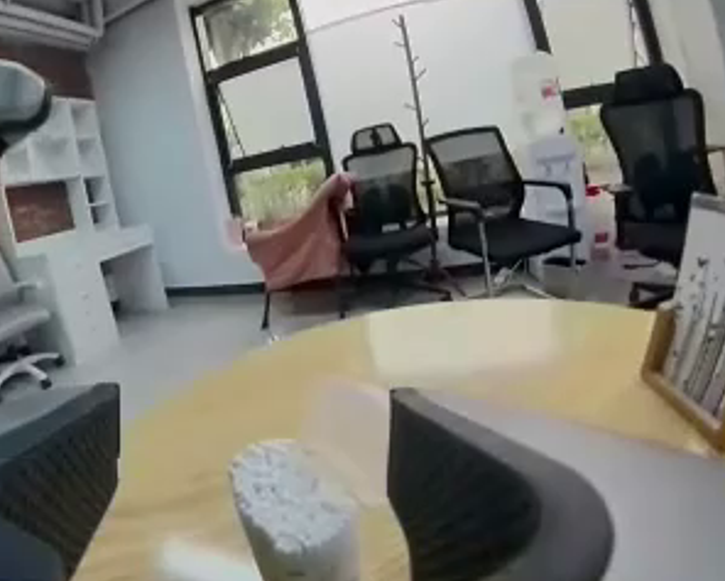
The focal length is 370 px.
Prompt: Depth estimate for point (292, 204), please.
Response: 121.1 inches

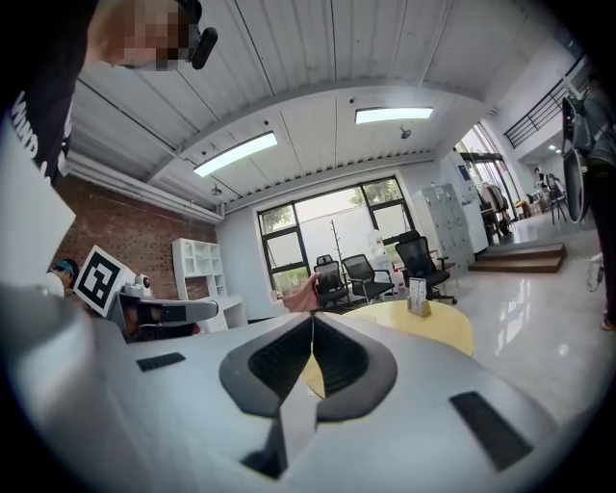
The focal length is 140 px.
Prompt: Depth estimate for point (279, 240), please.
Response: 139.1 inches

